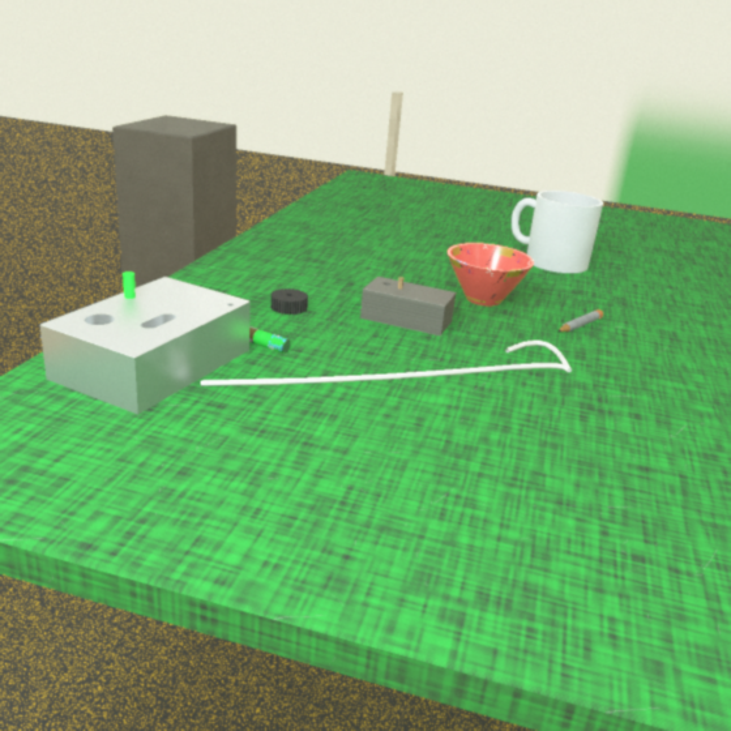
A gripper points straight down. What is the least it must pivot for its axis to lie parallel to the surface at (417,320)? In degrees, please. 0
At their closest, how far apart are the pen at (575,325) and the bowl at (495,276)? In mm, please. 74
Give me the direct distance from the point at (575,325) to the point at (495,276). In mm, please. 104
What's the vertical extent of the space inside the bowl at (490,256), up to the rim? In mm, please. 50
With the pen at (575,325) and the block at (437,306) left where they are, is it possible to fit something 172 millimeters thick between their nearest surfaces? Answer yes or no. No.
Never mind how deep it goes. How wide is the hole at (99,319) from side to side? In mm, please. 24
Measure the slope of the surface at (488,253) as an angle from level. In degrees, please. 64
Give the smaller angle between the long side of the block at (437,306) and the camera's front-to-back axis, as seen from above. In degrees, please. 71
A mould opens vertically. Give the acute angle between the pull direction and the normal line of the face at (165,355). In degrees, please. 90
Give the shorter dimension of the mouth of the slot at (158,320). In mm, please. 15
